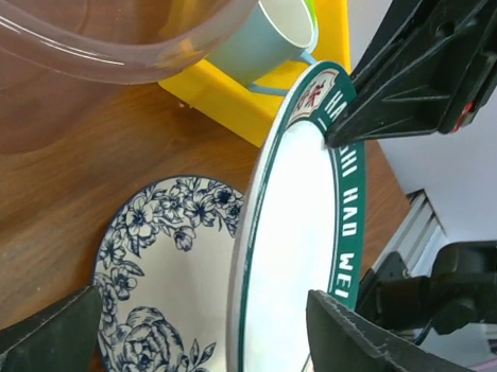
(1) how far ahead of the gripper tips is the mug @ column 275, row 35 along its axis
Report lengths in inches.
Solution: The mug @ column 275, row 35 is 11.2 inches ahead.
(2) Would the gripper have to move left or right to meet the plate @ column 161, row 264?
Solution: Left, as far as I can tell.
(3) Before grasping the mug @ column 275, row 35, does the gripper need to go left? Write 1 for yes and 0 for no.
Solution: 0
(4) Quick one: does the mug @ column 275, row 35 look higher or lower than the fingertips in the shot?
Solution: The mug @ column 275, row 35 is higher in the shot.
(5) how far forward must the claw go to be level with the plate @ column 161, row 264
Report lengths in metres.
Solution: About 0.119 metres along the axis.
